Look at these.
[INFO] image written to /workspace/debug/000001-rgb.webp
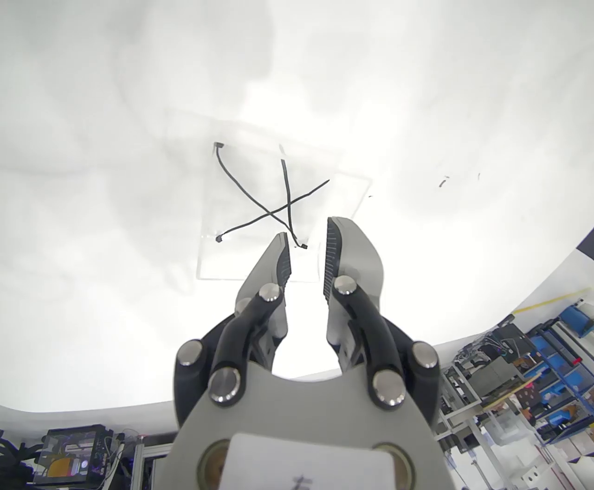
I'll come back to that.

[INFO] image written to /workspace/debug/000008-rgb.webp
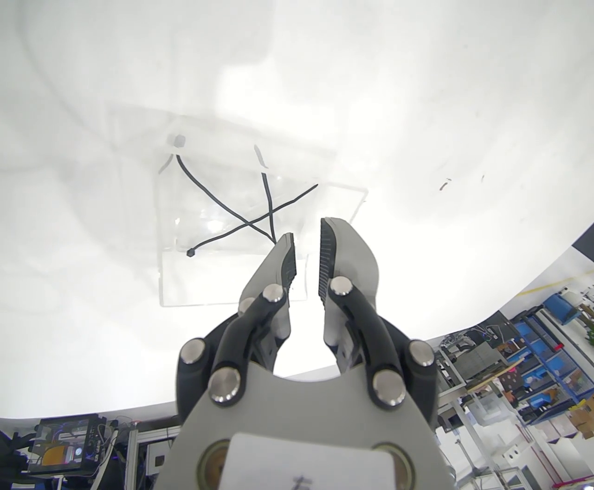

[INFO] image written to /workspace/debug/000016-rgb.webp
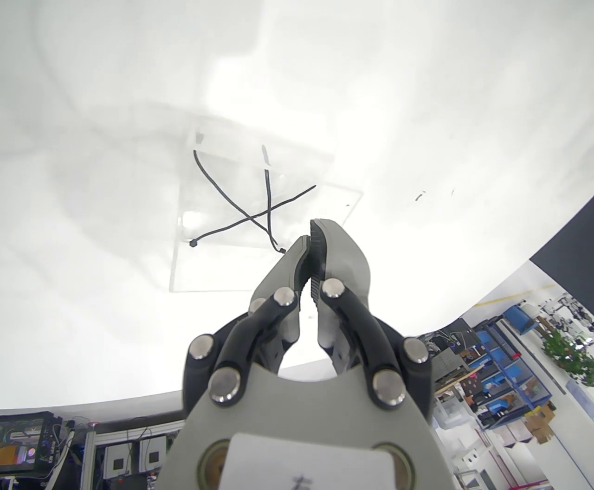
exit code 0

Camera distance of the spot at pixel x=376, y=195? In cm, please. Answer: approximately 19.4 cm
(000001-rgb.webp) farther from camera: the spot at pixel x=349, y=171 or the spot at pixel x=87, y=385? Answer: the spot at pixel x=87, y=385
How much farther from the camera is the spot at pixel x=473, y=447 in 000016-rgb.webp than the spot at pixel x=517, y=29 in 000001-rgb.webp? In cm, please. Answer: 372.7 cm
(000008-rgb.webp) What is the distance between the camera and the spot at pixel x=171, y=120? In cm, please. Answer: approximately 10.3 cm
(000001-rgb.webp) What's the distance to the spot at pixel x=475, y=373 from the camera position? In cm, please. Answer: approximately 376.4 cm
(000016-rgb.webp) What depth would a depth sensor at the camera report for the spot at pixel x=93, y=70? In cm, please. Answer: approximately 8.7 cm
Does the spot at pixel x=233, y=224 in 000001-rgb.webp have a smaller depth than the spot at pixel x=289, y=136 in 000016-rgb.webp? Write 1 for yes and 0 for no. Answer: 0
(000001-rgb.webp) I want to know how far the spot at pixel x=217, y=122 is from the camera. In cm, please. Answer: approximately 13.0 cm
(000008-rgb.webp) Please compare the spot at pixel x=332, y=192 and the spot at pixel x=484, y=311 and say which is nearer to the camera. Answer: the spot at pixel x=332, y=192
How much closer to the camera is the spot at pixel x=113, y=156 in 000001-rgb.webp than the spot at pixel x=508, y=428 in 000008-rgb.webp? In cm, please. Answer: 338.6 cm
